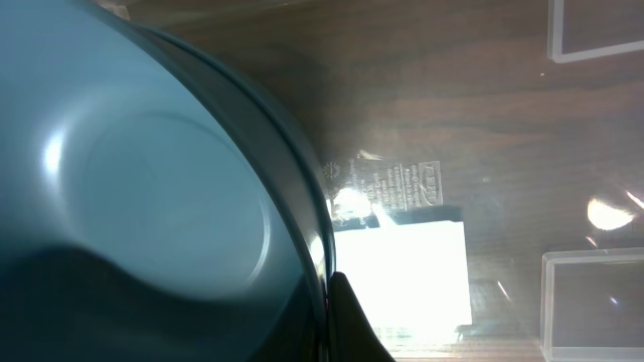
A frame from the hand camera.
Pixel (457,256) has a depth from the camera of 186 mm.
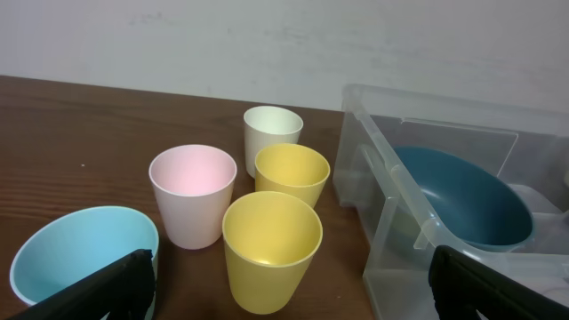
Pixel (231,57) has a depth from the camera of 547 mm.
